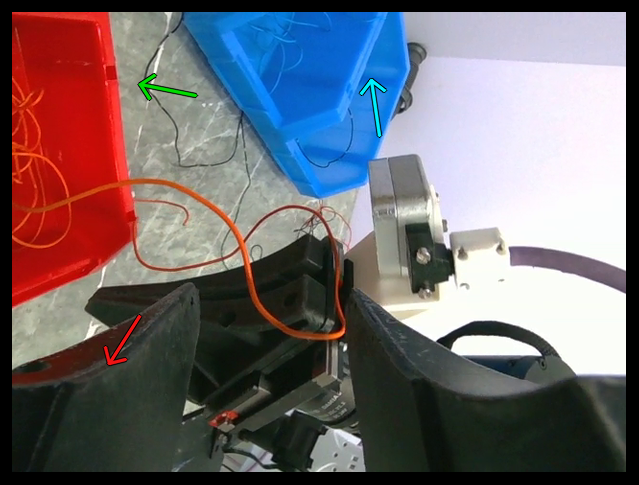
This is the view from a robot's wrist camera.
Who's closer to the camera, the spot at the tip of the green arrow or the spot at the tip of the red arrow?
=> the spot at the tip of the red arrow
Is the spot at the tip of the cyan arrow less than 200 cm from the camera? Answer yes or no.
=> yes
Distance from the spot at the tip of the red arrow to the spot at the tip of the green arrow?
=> about 32.5 cm
